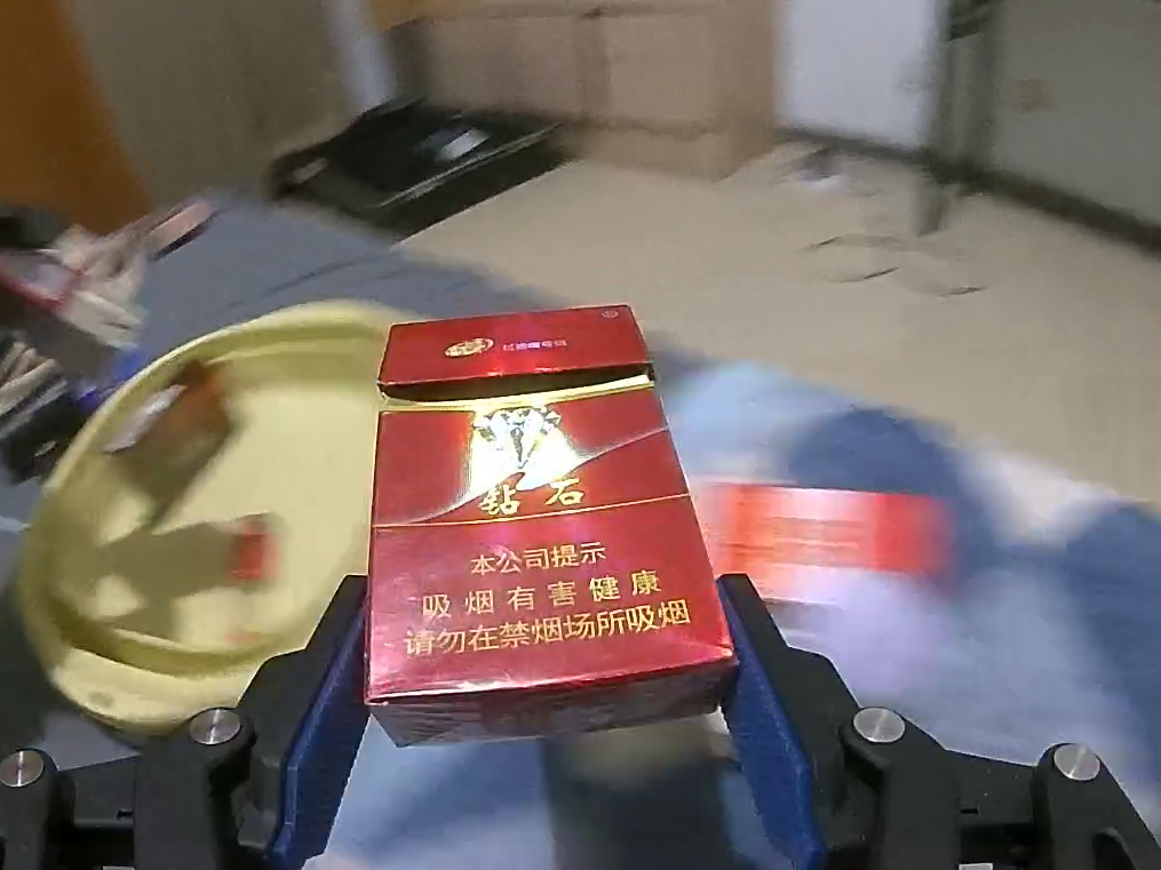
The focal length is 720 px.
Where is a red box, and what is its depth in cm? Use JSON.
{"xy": [545, 595], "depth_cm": 10.2}
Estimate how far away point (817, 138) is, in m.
1.97
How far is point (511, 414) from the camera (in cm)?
12.8
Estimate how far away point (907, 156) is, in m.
1.81
